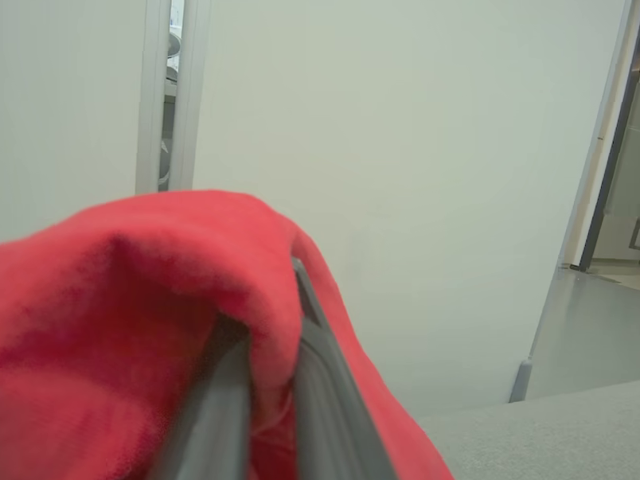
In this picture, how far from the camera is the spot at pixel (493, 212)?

around 33.6in

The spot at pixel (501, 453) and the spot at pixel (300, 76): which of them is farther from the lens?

the spot at pixel (300, 76)

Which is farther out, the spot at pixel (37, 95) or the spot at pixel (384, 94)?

the spot at pixel (384, 94)

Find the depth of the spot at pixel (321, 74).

around 23.6in

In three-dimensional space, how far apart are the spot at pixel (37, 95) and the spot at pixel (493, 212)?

around 32.7in

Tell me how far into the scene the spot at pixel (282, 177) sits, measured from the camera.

around 24.4in

